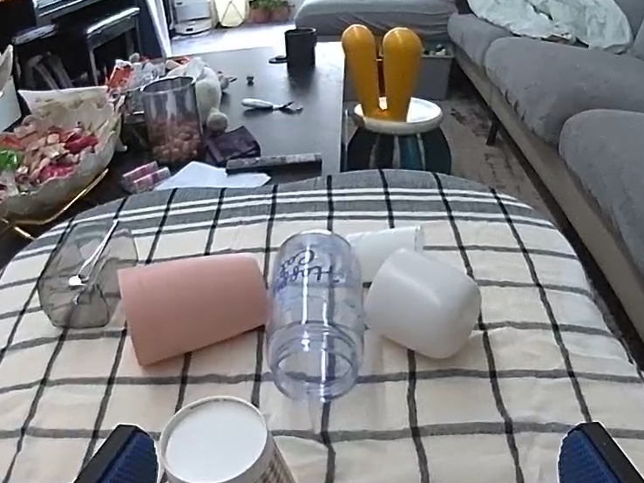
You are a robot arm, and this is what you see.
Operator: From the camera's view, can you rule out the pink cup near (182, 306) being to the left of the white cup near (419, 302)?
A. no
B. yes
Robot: A
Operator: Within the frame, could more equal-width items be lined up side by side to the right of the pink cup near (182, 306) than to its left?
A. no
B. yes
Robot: B
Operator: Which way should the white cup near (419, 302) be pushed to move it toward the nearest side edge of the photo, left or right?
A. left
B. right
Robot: B
